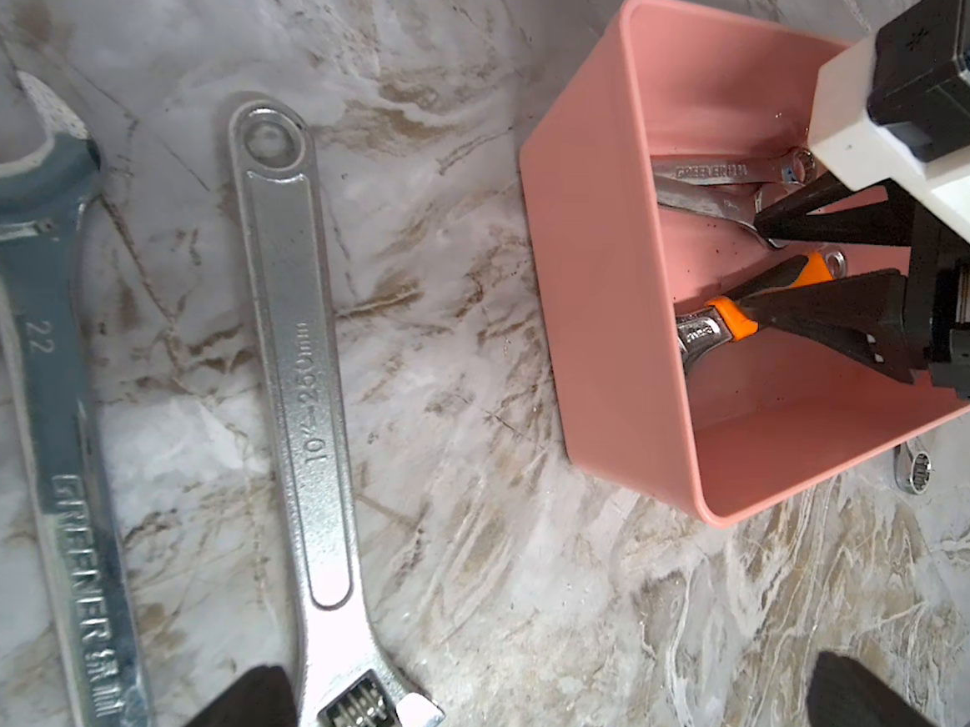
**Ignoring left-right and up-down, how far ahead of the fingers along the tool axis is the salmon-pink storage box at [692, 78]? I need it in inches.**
7.4 inches

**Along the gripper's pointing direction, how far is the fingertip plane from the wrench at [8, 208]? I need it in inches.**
3.5 inches

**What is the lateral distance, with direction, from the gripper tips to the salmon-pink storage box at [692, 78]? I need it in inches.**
right by 2.2 inches

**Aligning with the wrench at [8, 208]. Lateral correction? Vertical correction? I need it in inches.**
left by 5.7 inches; up by 2.2 inches

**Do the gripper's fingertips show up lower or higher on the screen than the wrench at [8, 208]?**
lower

